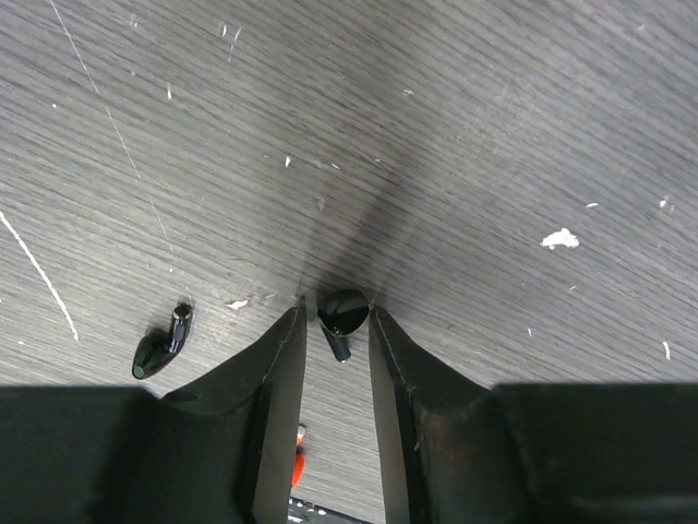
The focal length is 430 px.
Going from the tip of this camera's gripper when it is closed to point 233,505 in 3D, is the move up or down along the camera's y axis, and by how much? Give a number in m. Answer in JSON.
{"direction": "down", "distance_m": 0.018}

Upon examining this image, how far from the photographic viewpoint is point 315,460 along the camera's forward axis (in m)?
0.21

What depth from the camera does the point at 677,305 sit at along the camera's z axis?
0.14 meters

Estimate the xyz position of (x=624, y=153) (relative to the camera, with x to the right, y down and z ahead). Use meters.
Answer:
(0.073, -0.029, 0.110)

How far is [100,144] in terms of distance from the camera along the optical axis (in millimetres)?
120

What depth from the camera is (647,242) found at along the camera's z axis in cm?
12.5

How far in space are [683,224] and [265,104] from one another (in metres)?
0.12

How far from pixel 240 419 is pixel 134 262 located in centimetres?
10.4

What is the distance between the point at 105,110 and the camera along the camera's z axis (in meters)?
0.11

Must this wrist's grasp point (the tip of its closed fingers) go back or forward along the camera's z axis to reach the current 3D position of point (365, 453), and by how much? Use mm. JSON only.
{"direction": "forward", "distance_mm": 50}

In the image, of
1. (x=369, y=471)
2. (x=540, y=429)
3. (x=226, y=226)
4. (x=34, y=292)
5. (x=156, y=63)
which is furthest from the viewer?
(x=369, y=471)

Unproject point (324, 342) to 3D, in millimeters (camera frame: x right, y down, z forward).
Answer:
(-7, 28, 159)

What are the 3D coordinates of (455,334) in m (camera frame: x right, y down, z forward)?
(0.040, 0.024, 0.151)

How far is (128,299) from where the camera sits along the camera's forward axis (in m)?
0.15

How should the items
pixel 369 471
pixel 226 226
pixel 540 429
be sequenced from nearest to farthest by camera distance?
pixel 540 429, pixel 226 226, pixel 369 471

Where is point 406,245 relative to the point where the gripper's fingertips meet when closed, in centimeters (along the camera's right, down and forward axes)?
(2.1, -2.4, -1.8)

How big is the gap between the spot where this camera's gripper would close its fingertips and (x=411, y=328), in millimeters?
27

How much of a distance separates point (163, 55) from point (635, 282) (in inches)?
5.91

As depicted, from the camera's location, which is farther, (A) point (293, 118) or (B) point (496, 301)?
(B) point (496, 301)

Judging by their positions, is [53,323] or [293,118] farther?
[53,323]

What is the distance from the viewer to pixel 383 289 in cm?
14.2

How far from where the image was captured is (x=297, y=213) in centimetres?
12.8

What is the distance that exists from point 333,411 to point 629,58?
155mm

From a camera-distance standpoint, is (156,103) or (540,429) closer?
(540,429)

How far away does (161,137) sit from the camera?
11.7 cm

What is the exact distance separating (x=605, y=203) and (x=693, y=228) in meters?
0.03

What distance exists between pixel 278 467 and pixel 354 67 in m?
0.09
